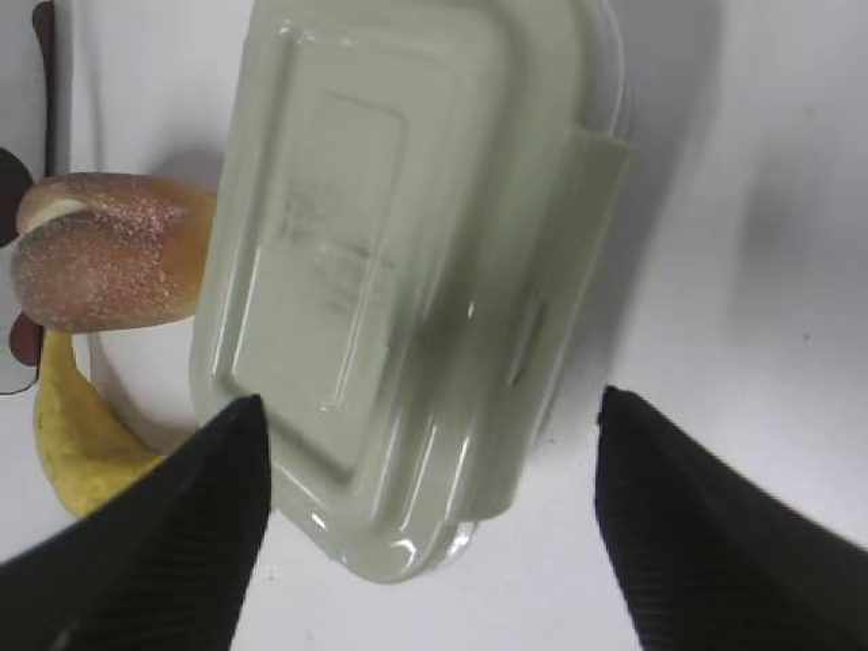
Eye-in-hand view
1. how should u move the fingers to reach the lunch box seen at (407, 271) (side, height, depth)
(in mm) Just the number. Positive means right and down and forward.
-4, -19, +36
